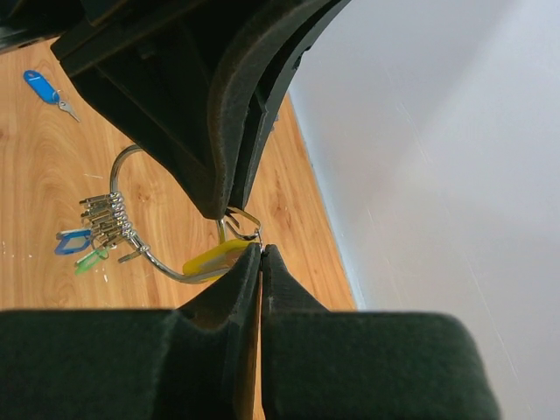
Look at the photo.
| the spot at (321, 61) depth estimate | 0.842 m |
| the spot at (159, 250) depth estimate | 0.458 m |
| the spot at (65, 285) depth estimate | 0.363 m |
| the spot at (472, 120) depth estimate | 0.610 m |
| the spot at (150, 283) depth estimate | 0.430 m |
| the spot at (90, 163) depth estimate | 0.437 m |
